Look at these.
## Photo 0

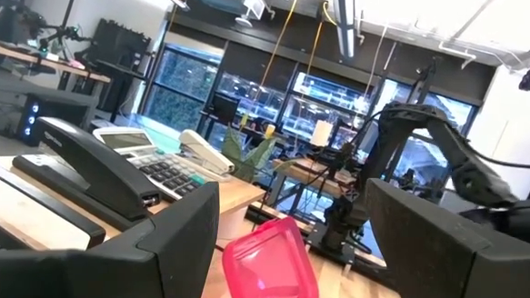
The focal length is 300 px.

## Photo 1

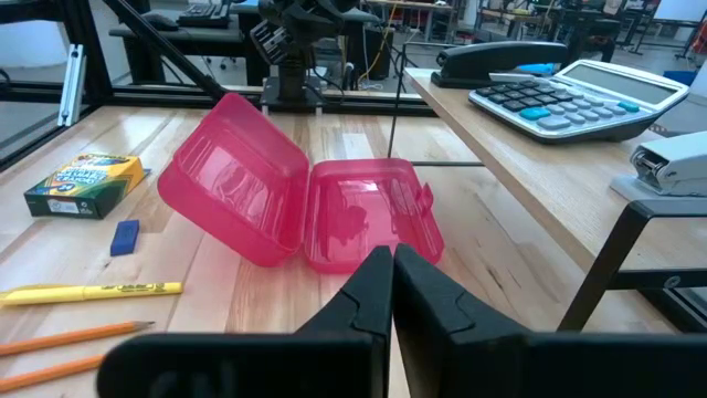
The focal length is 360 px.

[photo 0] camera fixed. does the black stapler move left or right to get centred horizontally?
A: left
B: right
B
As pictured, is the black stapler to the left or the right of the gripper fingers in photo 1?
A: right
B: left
A
